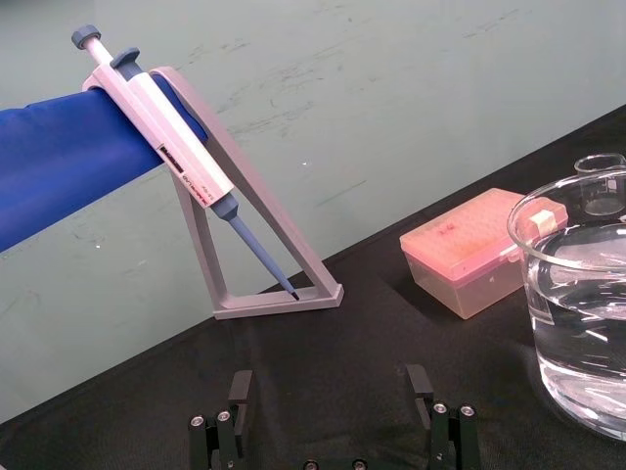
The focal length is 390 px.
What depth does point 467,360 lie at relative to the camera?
0.28 metres

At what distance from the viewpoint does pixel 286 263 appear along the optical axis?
741mm

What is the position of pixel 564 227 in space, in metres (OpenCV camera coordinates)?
(0.142, -0.004, 0.220)

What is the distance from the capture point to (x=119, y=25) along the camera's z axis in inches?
20.93

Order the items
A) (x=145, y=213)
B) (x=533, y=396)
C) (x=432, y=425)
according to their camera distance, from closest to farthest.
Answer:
(x=432, y=425), (x=533, y=396), (x=145, y=213)

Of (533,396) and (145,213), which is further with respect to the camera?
(145,213)

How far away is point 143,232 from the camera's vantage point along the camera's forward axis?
65.6 centimetres

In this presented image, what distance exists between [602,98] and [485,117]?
0.979 feet

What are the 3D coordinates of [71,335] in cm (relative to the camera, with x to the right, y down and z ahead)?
(-44.0, 18.0, 69.2)

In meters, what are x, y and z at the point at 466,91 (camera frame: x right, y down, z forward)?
(0.290, -0.278, 0.747)

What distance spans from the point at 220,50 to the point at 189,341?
0.43 metres

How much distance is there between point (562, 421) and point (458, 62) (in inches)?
26.15

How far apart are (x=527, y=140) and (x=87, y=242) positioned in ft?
2.90

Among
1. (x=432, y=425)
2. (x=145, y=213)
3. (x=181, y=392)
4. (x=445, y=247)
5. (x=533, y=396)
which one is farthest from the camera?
(x=145, y=213)

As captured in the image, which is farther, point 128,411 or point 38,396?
point 38,396

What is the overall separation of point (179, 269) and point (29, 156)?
491mm

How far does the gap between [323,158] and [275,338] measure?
409 mm

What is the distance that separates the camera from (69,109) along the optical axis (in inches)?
9.30

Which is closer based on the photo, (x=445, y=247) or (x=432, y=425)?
(x=432, y=425)

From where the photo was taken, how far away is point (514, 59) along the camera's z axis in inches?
29.49

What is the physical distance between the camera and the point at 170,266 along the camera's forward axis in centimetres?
69.6

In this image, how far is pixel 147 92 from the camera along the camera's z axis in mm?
242

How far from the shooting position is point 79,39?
0.23 metres
